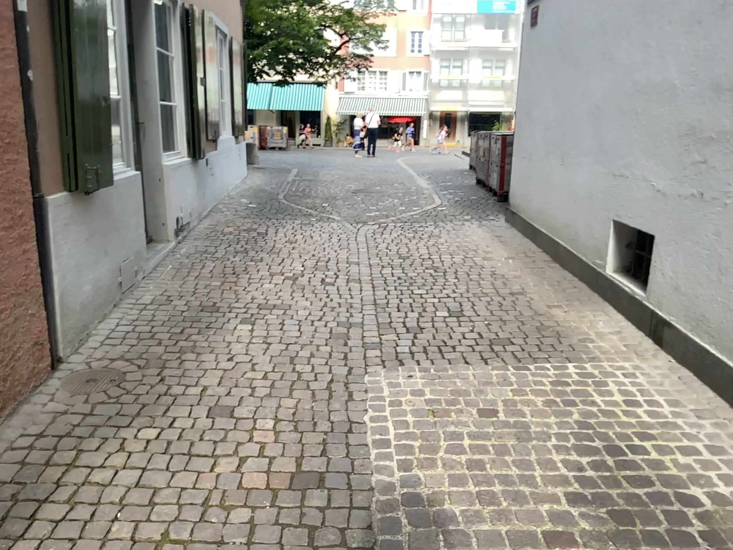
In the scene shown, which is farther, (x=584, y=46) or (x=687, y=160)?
(x=584, y=46)

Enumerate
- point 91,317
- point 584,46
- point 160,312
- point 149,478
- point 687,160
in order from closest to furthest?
point 149,478, point 687,160, point 91,317, point 160,312, point 584,46

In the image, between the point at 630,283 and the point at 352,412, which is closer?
the point at 352,412

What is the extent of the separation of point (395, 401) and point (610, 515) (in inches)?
42.8

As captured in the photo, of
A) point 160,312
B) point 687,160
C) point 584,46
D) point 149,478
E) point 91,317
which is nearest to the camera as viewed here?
point 149,478

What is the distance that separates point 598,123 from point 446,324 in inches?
77.2

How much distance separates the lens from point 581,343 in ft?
11.8

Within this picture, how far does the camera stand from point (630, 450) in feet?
8.23

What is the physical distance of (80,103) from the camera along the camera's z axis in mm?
3244

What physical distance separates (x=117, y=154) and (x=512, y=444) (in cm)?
335

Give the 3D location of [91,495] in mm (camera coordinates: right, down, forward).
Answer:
(-957, 784, 2166)

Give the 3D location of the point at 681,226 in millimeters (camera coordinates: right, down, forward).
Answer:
(1759, -268, 3334)

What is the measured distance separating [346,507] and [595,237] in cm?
313

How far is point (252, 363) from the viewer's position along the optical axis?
3.28 meters

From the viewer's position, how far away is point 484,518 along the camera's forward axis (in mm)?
2107

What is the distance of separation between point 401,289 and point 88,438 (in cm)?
261

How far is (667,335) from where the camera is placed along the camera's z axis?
3445 mm

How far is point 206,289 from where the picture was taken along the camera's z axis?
446 centimetres

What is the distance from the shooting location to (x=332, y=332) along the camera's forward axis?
377 centimetres

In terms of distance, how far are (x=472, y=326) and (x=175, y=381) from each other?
1.85 meters

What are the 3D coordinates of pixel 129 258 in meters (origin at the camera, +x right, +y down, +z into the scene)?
(-1.63, -0.12, 4.28)

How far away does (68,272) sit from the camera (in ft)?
10.6

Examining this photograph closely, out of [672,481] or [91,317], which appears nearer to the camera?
[672,481]
